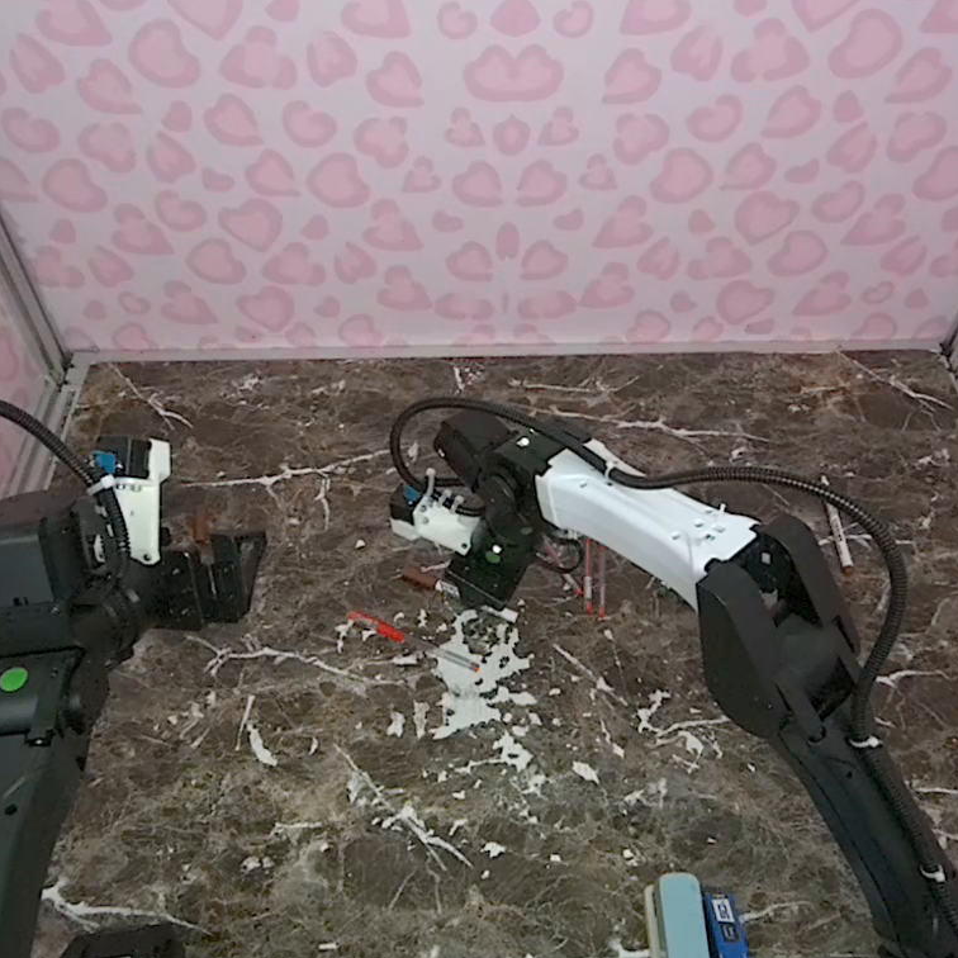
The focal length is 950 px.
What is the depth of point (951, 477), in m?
1.101
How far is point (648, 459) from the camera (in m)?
1.119
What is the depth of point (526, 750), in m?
0.900
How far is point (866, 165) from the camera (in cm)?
106.6
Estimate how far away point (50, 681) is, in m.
0.536
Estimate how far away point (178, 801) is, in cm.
87.2
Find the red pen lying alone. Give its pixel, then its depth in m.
(357, 616), 0.985 m
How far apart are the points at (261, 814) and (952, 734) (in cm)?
65.4
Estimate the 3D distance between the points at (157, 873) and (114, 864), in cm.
3.9
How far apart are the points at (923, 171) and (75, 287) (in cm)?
102.1
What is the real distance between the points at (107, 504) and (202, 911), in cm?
40.0
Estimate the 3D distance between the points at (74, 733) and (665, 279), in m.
0.882
